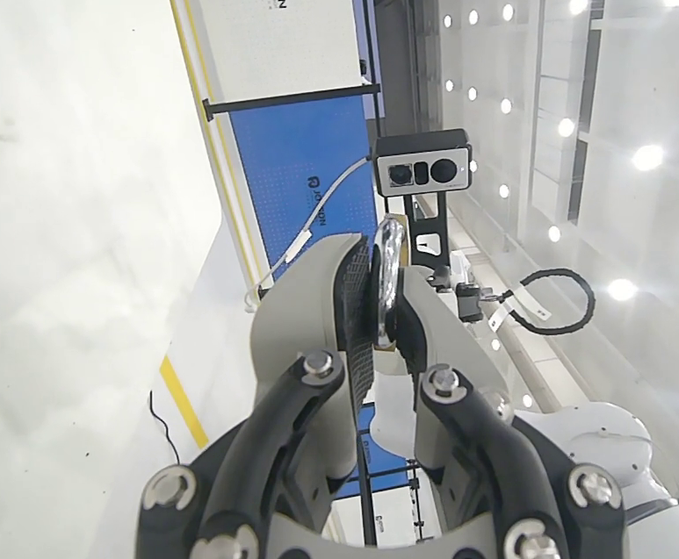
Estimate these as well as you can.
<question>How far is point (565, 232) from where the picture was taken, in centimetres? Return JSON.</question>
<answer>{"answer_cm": 564.6}</answer>
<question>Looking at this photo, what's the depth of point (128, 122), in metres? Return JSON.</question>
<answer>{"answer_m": 0.406}</answer>
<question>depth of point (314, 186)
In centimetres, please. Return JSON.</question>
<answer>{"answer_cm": 321.3}</answer>
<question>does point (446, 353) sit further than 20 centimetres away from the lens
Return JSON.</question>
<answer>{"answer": false}</answer>
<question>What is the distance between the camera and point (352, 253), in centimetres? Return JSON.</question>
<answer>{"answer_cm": 12.2}</answer>
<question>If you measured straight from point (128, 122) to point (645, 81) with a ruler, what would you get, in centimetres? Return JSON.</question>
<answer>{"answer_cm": 519.3}</answer>
